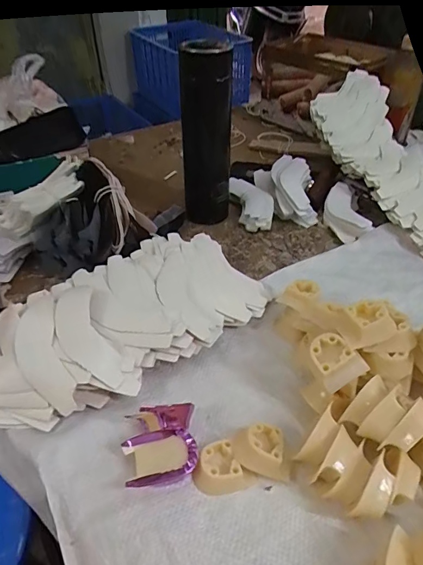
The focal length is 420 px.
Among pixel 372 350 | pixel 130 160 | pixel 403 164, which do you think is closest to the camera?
pixel 372 350

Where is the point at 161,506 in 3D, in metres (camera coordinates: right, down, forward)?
(-0.037, 0.163, 0.304)

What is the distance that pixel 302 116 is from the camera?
84.9cm

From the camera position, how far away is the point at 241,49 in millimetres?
2161

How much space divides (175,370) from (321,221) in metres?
0.34

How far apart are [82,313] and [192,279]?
12.2 cm

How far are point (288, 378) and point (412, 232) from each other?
29.5 cm

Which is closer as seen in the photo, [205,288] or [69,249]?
[205,288]

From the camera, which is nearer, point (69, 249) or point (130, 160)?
point (69, 249)

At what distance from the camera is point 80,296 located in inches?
15.51

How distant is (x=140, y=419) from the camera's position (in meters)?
0.34

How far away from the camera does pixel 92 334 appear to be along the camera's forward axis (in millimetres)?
373

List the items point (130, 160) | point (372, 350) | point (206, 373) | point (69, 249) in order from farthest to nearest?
point (130, 160)
point (69, 249)
point (206, 373)
point (372, 350)

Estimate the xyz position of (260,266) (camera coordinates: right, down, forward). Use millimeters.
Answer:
(63, -21, 535)

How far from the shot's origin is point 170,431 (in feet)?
1.08

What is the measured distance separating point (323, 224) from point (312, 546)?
427 mm

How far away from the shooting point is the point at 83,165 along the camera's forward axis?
1.885 feet

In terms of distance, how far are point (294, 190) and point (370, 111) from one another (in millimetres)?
205

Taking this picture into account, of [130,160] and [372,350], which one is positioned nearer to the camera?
[372,350]

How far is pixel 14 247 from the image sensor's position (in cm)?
51.2

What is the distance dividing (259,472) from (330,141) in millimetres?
517

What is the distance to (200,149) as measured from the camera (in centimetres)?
58.4

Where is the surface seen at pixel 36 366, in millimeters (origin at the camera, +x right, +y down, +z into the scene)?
(-148, 71, 351)
